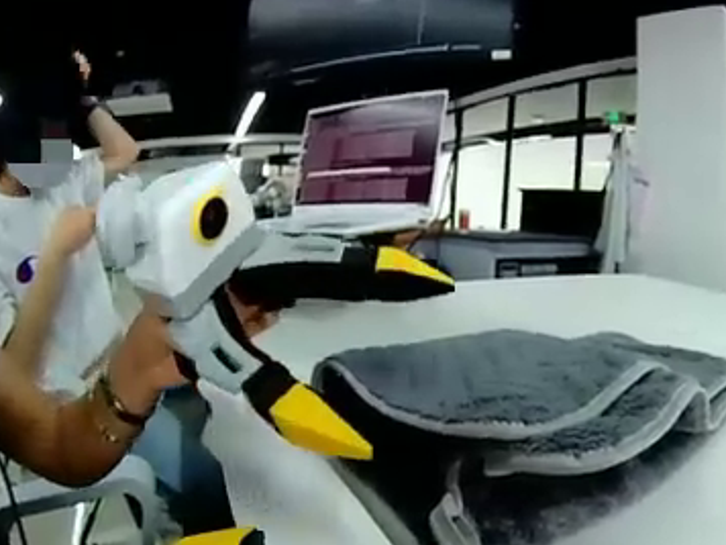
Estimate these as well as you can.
distance camera the spot at pixel (506, 190)
1) 278.4 centimetres 2) 454.6 centimetres
-> 2
Looking at this photo, is the folded grey towel at pixel (523, 407) farther from the camera than the spot at pixel (637, 233)?
1) Yes 2) No
-> 2
the spot at pixel (359, 472) or the spot at pixel (310, 1) nearer to camera
1) the spot at pixel (310, 1) 2) the spot at pixel (359, 472)
-> 2
What depth does the camera see the spot at pixel (708, 292) at?
1) 130.0 centimetres 2) 85.6 centimetres 3) 299.9 centimetres 4) 197.4 centimetres
-> 2
How much depth separates the spot at pixel (190, 325) from the spot at pixel (443, 315)?
1) 73.7 centimetres 2) 17.9 centimetres 3) 36.4 centimetres 4) 8.8 centimetres
-> 3
